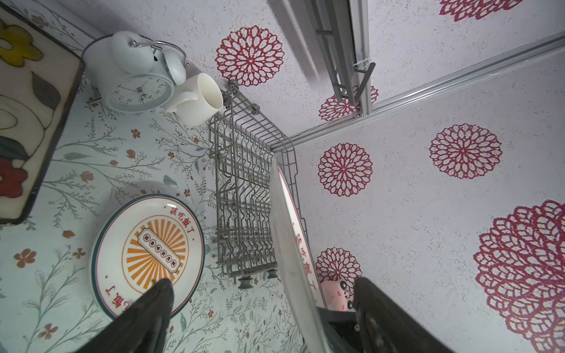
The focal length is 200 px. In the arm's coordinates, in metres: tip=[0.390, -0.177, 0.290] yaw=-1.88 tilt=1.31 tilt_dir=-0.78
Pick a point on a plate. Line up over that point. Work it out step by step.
Plate: at (150, 243)
Spot straight below the gripper: (51, 299)
Gap right in the picture ≈ 0.078 m
Gap up in the picture ≈ 0.072 m
Picture right, in the arm's axes = (cos(yaw), sin(yaw)) = (cos(-1.88), sin(-1.88)) = (-0.304, -0.953)
Picture up, in the arm's axes = (-sin(yaw), cos(yaw)) = (0.953, -0.304)
Move = gap right * picture right + gap up * picture up = 0.078 * (-0.304, -0.953) + 0.072 * (0.953, -0.304) = (0.045, -0.096) m
Target = tip + move = (0.390, -0.177) + (0.045, -0.096) = (0.435, -0.273) m
Length of the move = sqrt(0.045^2 + (-0.096)^2) = 0.106 m
Lined up before moving (within 0.02 m)? 0.106 >= 0.02, so no
